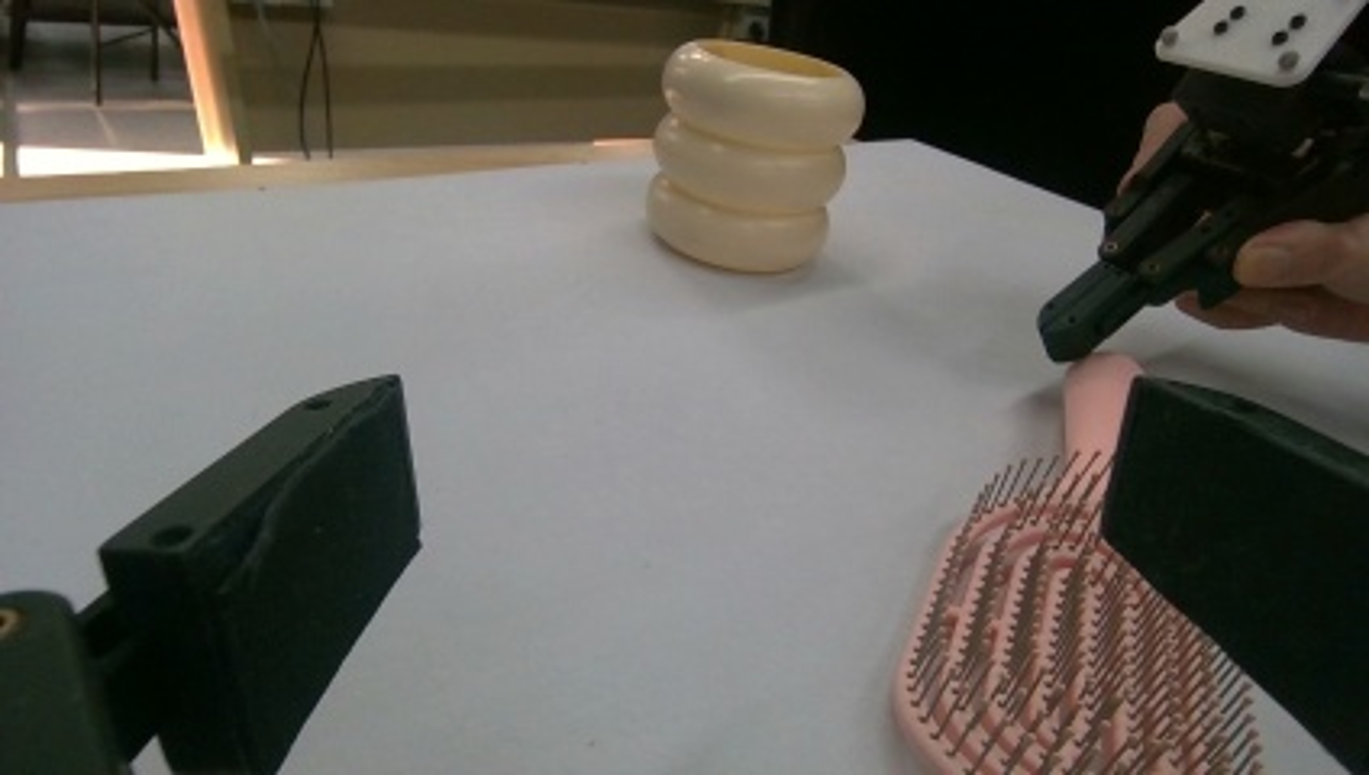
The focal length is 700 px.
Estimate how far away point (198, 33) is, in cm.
136.0
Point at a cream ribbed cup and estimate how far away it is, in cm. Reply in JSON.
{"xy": [766, 104], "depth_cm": 32.1}
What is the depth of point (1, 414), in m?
0.20
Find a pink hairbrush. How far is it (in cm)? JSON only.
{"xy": [1063, 679], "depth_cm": 17.2}
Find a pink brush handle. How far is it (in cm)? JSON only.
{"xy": [1099, 376], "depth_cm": 27.8}
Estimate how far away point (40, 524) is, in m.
0.18
